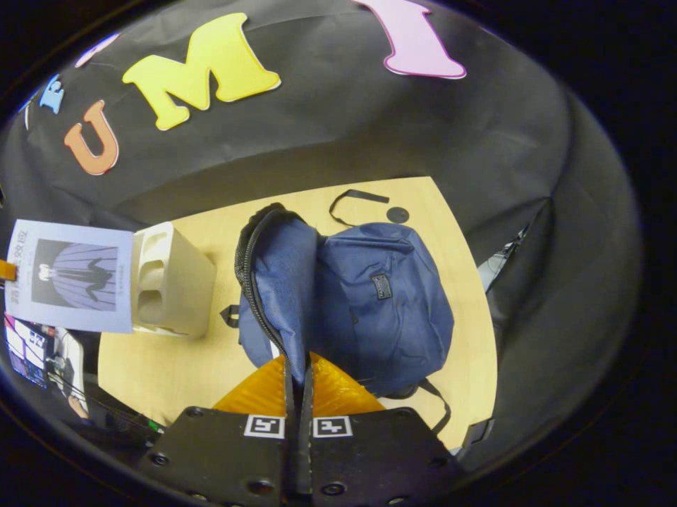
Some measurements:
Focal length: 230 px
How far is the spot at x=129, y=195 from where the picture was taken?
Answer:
52.5 centimetres from the camera.
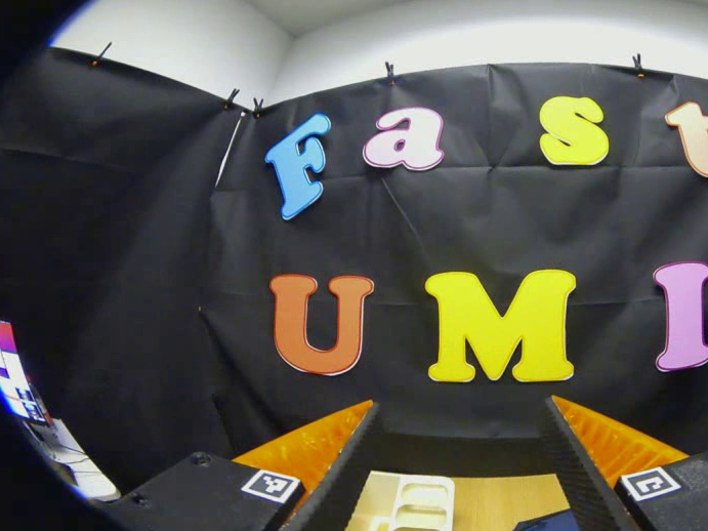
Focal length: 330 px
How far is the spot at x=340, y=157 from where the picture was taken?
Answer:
91.4 centimetres from the camera.
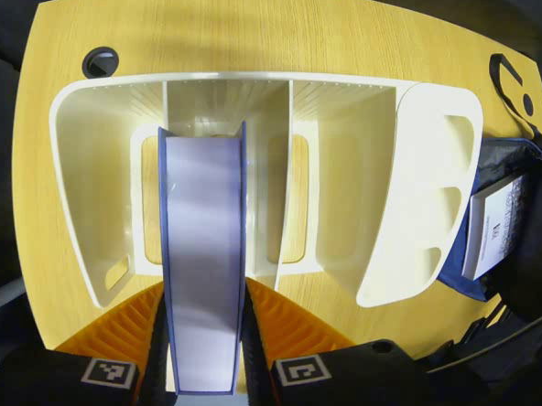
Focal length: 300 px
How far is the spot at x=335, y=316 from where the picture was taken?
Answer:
42.5 centimetres from the camera.
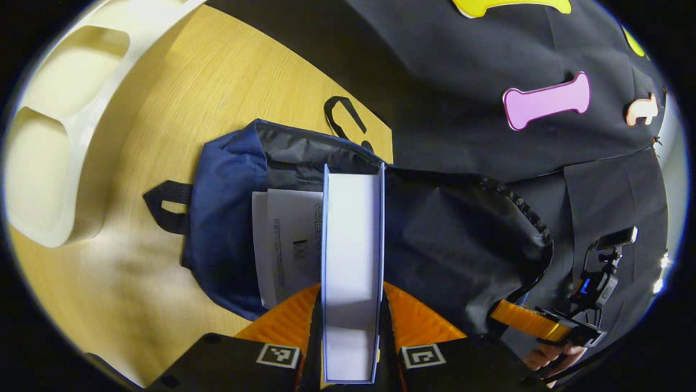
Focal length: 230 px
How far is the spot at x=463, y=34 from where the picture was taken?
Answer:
30.5 centimetres from the camera.
